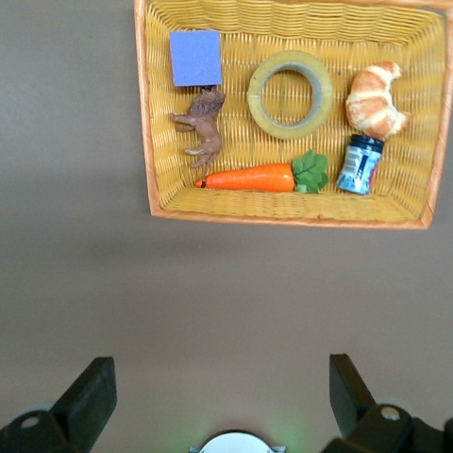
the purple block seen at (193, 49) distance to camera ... 0.438 m.
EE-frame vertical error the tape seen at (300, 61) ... Up 0.235 m.
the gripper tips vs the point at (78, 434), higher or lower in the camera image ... Higher.
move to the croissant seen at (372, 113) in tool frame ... Right 0.178 m; up 0.172 m; forward 0.335 m.
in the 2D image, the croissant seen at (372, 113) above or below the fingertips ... Above.
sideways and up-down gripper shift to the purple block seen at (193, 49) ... Left 0.051 m; up 0.241 m.
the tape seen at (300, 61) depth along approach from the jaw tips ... 0.328 m.
